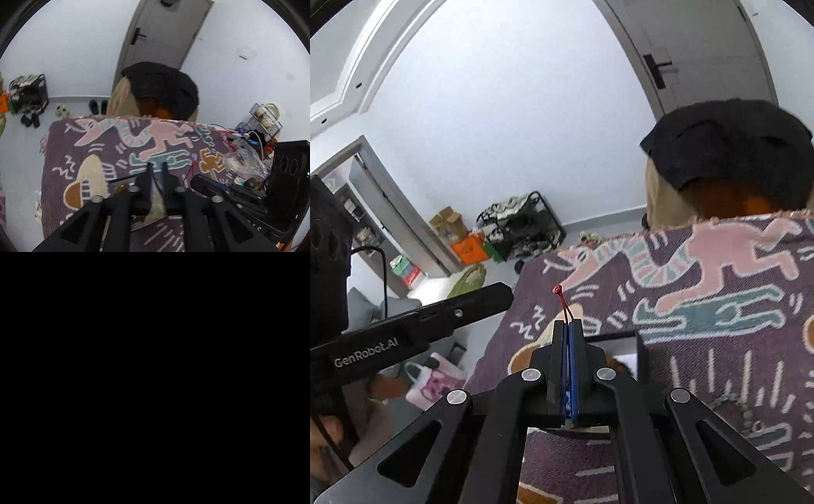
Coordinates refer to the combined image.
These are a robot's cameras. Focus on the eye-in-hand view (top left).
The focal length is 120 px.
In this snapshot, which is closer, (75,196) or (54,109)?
(75,196)

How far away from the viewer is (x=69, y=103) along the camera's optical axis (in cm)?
138.3

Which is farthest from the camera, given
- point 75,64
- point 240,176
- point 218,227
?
point 75,64

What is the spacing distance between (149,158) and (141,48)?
1.410 metres

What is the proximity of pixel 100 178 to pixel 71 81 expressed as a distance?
5.074 ft

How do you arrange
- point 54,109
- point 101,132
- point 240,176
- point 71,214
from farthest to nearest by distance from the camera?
point 54,109 → point 240,176 → point 101,132 → point 71,214

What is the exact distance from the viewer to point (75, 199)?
190mm

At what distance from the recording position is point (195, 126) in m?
0.555

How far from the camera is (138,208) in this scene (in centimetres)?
6.4

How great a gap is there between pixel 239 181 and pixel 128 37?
63.75 inches

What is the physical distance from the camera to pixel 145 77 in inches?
22.15

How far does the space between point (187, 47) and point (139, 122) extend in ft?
5.112

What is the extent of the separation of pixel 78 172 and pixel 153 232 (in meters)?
0.239

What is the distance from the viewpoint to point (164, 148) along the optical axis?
15.97 inches

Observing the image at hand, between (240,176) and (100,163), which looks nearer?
(100,163)

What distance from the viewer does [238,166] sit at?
0.411m

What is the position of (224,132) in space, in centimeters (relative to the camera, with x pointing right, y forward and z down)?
(43.9, 66.6, 3.3)

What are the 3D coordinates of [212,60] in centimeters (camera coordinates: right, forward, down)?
(64.2, 110.2, -75.9)

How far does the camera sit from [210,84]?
3.820 ft

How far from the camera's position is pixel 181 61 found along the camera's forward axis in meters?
1.552

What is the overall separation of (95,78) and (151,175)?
1628 millimetres

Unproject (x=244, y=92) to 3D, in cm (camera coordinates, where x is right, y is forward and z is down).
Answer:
(77.7, 80.2, -31.0)

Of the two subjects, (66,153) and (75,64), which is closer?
(66,153)
